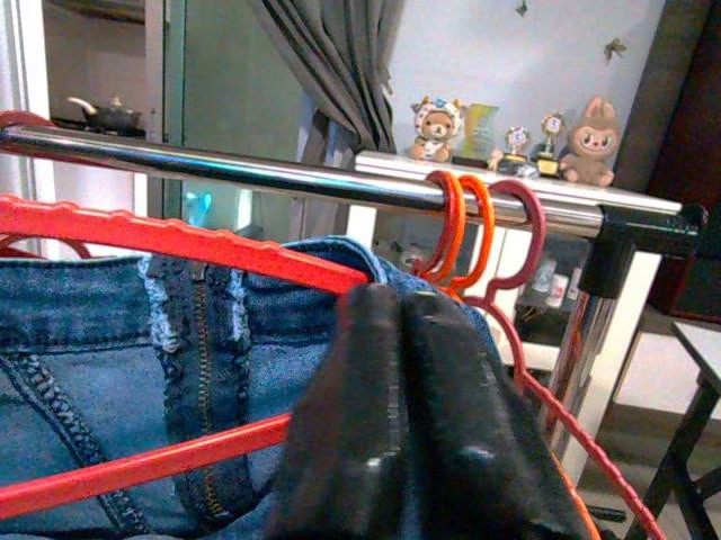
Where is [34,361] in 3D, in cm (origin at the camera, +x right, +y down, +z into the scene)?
(-12.1, 3.7, 16.7)

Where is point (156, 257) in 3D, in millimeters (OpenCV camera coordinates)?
(-77, -2, 169)

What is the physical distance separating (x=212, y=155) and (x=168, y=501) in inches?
7.66

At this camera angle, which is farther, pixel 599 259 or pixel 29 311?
pixel 599 259

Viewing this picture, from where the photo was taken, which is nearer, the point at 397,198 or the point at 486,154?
the point at 397,198

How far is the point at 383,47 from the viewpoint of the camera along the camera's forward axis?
44.04 inches

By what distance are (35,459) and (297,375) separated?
4.37 inches

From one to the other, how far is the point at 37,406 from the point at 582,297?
291 millimetres

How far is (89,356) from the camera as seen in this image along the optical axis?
6.68 inches

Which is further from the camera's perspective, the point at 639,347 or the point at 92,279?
the point at 639,347

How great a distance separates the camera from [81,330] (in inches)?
6.62

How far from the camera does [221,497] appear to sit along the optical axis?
17.3 centimetres

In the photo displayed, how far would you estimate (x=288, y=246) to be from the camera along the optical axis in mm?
133

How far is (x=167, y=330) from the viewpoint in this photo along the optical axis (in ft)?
0.55

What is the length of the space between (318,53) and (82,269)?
1106mm

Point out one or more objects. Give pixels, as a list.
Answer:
- hanger [170,236]

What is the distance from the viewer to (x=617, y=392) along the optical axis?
104.0 cm

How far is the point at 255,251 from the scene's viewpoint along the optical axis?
0.11 m
